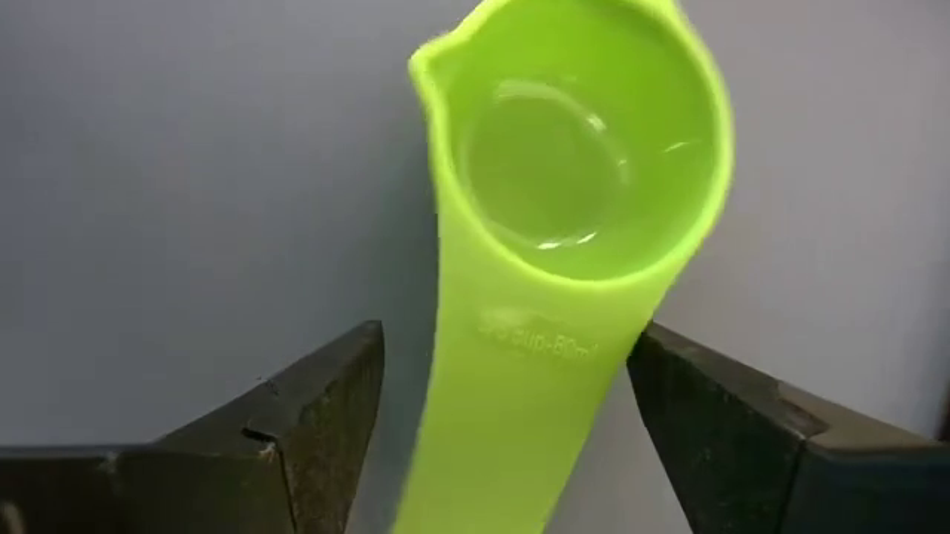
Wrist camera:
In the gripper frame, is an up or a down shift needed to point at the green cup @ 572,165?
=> Go up.
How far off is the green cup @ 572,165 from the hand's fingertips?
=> Something like 5.1 centimetres.
